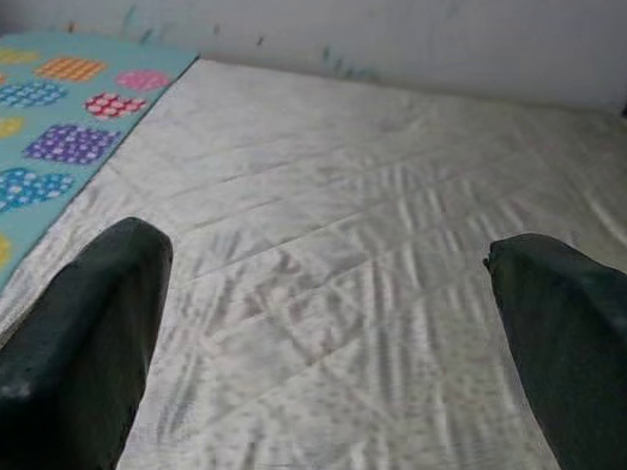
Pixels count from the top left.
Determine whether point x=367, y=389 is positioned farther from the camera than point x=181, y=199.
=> No
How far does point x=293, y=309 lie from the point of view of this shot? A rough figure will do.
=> Approximately 0.61 m
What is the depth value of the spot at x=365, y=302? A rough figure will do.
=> Approximately 0.63 m
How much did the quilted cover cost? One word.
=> Unknown
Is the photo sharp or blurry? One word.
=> Blurry
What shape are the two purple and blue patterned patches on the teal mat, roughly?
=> Rounded, irregular blobs
